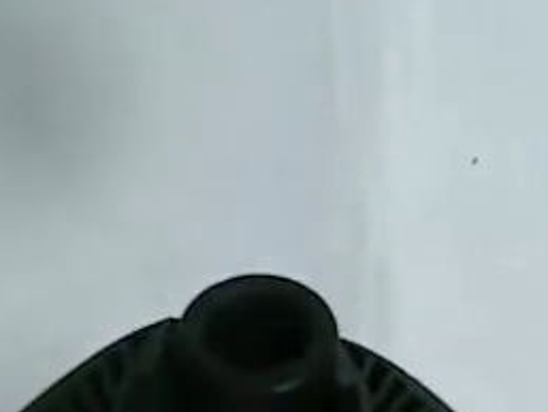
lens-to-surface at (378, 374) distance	12.5 centimeters.
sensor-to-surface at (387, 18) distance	18.7 centimeters.
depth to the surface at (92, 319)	20.3 centimeters.
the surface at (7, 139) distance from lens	19.3 centimeters.
